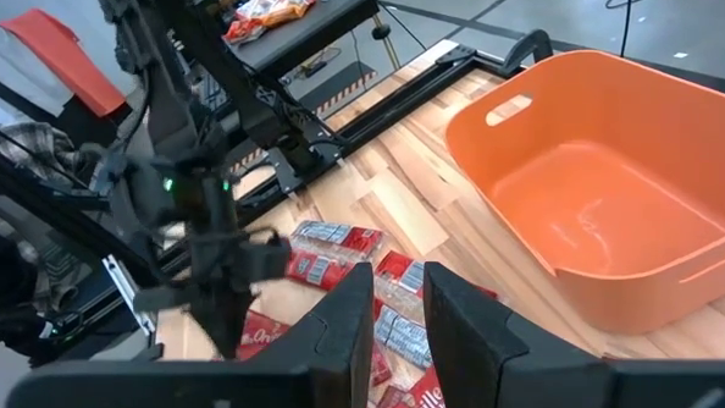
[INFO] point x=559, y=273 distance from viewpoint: 27 centimeters
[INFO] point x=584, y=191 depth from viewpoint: 44 centimeters
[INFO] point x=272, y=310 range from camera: 55 centimeters
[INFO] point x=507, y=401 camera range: 6 centimeters
